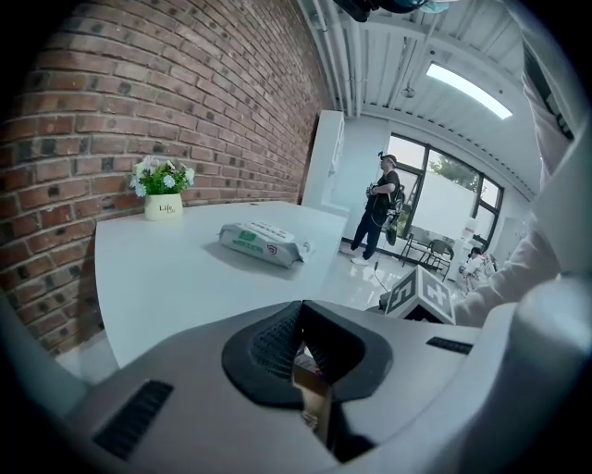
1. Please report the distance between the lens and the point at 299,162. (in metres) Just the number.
1.441
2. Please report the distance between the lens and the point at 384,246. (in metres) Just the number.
2.576
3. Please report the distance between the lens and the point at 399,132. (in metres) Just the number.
2.101
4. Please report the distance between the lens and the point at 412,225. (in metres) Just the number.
2.545
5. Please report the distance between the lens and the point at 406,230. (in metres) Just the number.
2.593
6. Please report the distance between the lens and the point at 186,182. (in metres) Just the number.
0.352
